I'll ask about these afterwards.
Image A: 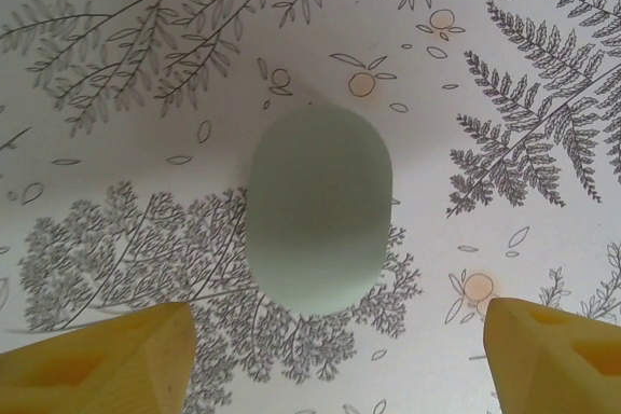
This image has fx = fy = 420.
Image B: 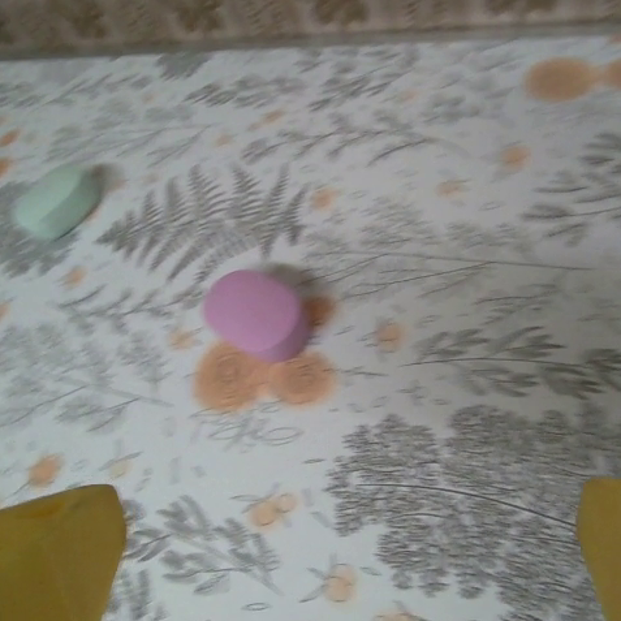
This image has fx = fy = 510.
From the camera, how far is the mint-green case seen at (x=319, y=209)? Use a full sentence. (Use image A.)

Along the camera's viewing axis, the mint-green case seen at (x=319, y=209) is 0.116 meters out.

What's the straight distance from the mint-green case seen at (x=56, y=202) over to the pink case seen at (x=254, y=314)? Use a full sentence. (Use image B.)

A string stretched from the mint-green case seen at (x=56, y=202) to the pink case seen at (x=254, y=314) would measure 0.196 meters.

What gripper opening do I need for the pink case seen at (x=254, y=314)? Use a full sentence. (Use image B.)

The breadth of the pink case seen at (x=254, y=314) is about 0.042 meters.

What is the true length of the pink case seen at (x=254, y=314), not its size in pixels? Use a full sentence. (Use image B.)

The estimate for the length of the pink case seen at (x=254, y=314) is 0.062 meters.

